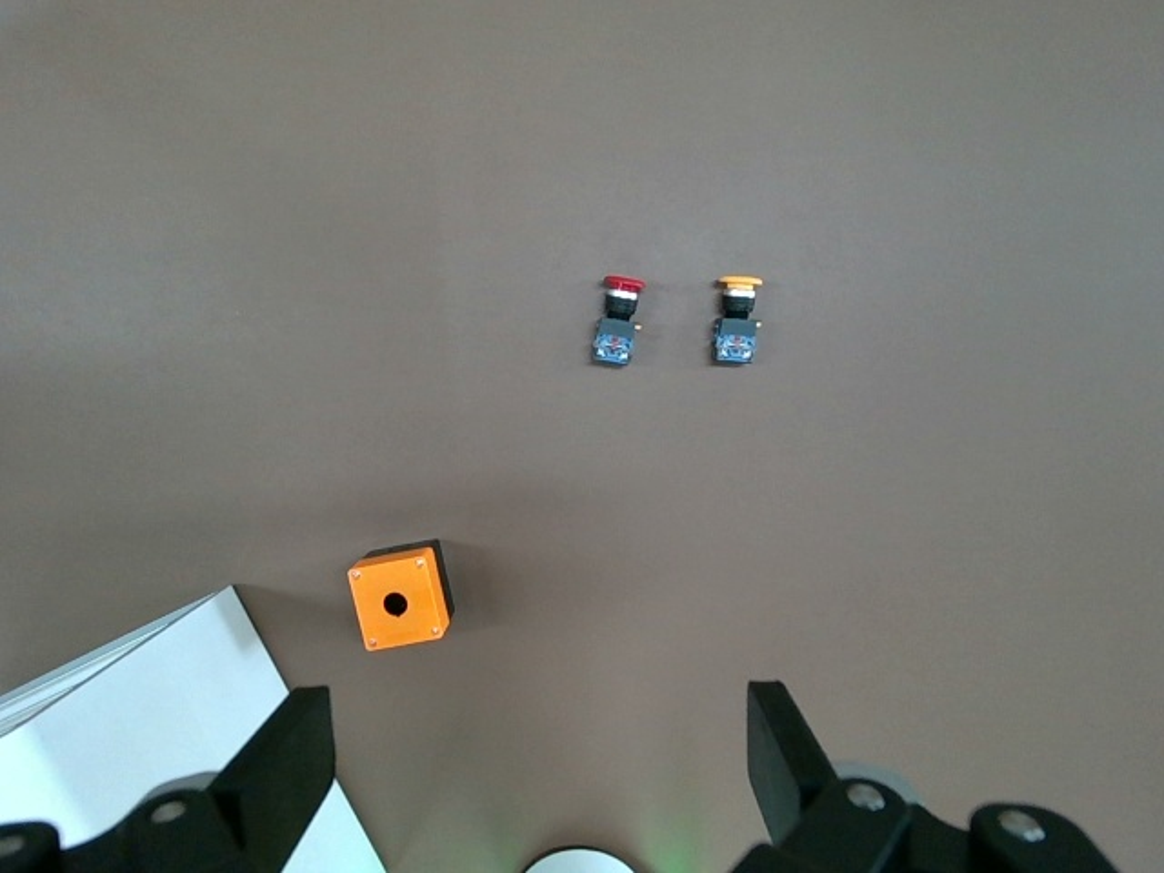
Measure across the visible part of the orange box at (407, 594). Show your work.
True span ≈ 8.5 cm
Endpoints: (355, 607), (449, 585)
Apparent span = √((449 - 355)² + (607 - 585)²) = 97 px
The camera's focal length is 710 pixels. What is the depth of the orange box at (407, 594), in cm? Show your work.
Distance from the camera = focal length × true span / apparent span = 710 × 8.5 / 97 = 62.2 cm
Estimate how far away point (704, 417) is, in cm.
66.9
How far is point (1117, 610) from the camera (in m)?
0.691
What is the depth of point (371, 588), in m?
0.627
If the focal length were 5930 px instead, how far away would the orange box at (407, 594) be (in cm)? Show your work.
Distance from the camera = focal length × true span / apparent span = 5930 × 8.5 / 97 = 519.6 cm
